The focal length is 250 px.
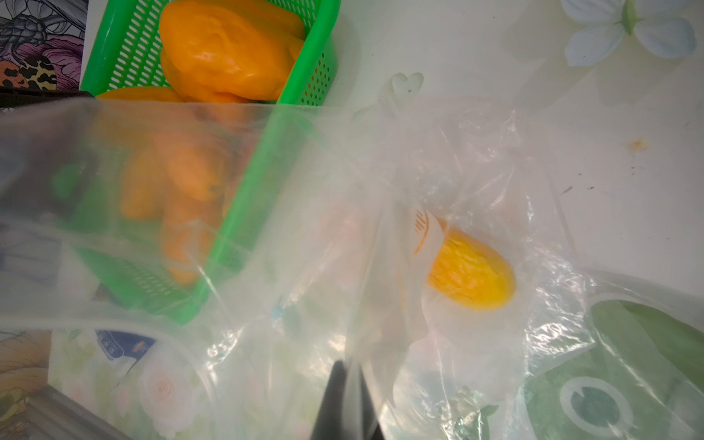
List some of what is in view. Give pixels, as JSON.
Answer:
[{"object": "clear zip-top bag", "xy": [476, 171]}]

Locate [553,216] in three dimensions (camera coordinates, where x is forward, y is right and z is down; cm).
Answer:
(23.1, 19.5, -1.2)

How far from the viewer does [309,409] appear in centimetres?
29.9

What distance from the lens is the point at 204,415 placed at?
347 millimetres

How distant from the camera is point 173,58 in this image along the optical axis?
23.1cm

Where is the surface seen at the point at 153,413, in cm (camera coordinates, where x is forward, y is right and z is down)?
(37.8, -29.5, 26.3)

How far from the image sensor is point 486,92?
0.248 metres

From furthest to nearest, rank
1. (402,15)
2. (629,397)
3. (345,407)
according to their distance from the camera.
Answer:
(402,15) > (629,397) > (345,407)

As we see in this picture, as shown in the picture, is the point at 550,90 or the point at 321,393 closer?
the point at 550,90

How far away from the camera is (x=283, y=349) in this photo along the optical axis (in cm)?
31.1

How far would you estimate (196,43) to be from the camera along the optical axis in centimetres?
21.8

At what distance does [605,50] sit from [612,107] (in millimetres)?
48

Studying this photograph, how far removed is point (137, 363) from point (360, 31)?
0.549 metres

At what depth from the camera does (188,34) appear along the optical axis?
21.6 cm

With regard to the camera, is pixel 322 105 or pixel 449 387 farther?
pixel 322 105

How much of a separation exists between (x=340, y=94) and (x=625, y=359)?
1.184 ft

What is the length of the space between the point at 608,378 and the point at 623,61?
0.257 metres

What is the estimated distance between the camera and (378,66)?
281 millimetres
